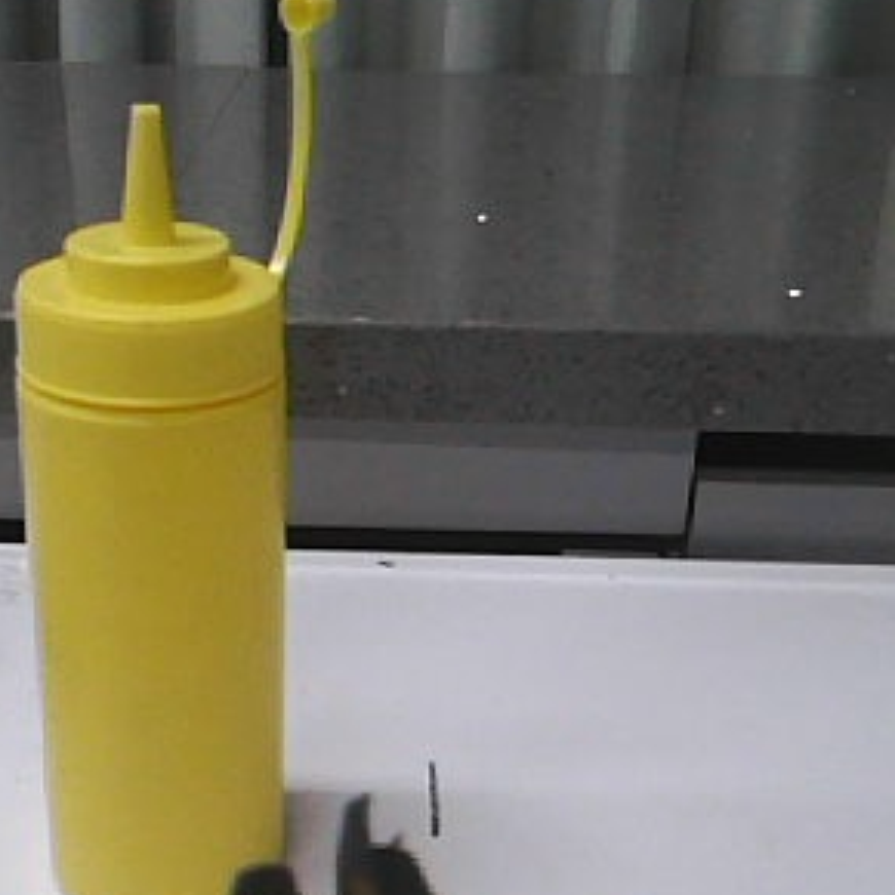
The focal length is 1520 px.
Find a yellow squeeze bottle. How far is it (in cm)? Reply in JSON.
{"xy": [149, 600], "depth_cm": 34.9}
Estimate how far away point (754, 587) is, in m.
0.577
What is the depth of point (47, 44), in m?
1.153
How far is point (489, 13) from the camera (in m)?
1.107
